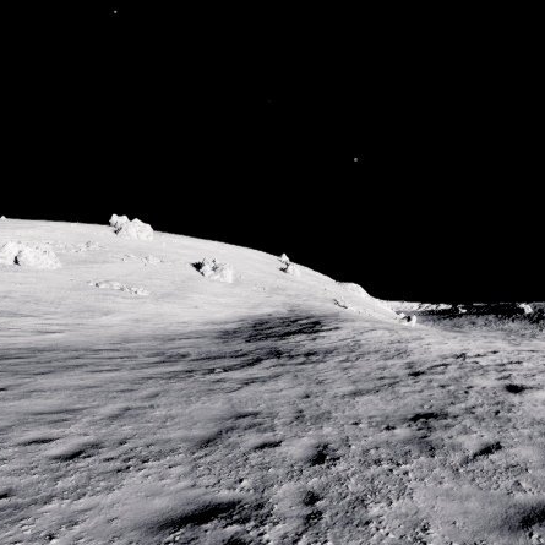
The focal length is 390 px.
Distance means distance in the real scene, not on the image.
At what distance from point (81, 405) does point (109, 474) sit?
4228 millimetres

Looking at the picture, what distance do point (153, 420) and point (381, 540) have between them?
576 centimetres

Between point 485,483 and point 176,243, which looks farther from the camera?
point 176,243

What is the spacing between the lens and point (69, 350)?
18787mm

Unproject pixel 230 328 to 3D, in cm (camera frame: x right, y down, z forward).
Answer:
(-338, 469, 3330)

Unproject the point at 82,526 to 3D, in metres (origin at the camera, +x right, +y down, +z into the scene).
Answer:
(-2.18, 2.93, 4.85)

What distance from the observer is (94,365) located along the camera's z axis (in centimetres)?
1526

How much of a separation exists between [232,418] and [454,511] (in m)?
5.09

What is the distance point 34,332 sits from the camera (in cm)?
2529

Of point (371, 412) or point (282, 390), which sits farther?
point (282, 390)

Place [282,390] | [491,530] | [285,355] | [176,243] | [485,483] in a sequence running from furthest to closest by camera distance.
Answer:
1. [176,243]
2. [285,355]
3. [282,390]
4. [485,483]
5. [491,530]

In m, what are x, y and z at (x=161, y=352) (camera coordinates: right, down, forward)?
(-5.30, 3.81, 19.44)

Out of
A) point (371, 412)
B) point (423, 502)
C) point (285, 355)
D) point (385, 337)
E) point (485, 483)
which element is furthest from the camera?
point (385, 337)

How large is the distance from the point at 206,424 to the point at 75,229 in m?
70.7

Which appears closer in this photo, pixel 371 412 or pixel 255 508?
pixel 255 508

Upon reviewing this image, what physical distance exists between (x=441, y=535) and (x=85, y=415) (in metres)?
7.58

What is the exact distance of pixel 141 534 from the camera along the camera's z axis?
4.67 meters

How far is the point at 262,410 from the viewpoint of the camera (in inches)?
377

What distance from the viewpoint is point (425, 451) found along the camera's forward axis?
7.05 meters

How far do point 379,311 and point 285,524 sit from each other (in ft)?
245

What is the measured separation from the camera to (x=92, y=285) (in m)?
43.9

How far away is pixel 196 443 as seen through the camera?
7.44 metres

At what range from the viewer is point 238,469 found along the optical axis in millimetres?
6326
